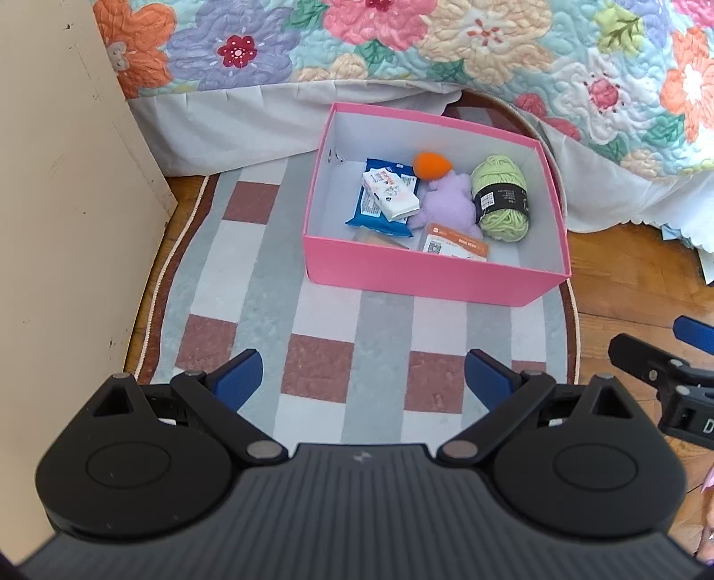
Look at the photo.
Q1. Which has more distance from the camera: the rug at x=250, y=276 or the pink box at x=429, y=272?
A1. the rug

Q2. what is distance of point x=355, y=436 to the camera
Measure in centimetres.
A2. 33 centimetres

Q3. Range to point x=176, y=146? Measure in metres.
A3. 0.39 metres

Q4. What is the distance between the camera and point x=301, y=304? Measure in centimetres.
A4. 38 centimetres

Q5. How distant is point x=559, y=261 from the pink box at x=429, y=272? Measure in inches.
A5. 6 inches

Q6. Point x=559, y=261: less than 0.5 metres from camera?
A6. yes

